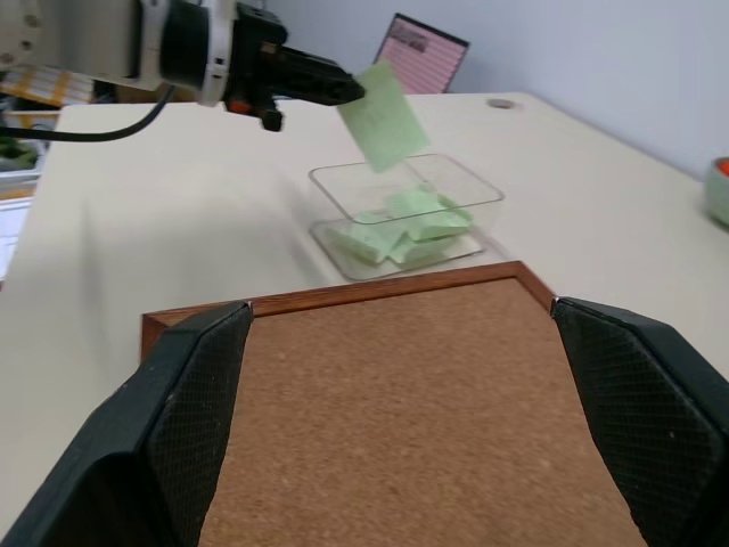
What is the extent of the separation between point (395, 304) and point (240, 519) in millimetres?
171

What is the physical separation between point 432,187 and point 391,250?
13.2 cm

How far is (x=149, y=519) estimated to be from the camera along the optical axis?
6.0cm

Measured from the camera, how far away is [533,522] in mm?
205

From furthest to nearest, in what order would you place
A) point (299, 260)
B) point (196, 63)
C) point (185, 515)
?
point (299, 260) → point (196, 63) → point (185, 515)

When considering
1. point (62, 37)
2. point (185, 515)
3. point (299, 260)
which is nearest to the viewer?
point (185, 515)

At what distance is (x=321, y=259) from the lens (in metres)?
0.371

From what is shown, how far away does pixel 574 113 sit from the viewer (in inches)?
31.55

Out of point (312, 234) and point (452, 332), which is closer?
point (452, 332)

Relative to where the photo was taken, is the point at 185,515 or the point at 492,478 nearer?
the point at 185,515

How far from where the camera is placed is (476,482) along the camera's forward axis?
218 mm

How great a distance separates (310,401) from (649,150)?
27.90 inches

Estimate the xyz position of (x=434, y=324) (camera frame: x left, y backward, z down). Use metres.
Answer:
(-0.052, -0.308, 0.035)

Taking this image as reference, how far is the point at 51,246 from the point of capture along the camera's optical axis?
1.138 feet

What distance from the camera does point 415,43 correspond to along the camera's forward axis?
3.437 feet

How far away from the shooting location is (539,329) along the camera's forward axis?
1.032 ft

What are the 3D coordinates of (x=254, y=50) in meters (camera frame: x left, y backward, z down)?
(0.063, -0.271, -0.136)

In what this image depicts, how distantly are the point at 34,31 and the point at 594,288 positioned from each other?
1.374 feet

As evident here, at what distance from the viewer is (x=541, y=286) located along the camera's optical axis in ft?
1.159

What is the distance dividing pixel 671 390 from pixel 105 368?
11.00 inches

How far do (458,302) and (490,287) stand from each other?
0.036m

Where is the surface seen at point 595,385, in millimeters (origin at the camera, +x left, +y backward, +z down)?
(-45, -84, 21)

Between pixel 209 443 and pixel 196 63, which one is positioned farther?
pixel 196 63
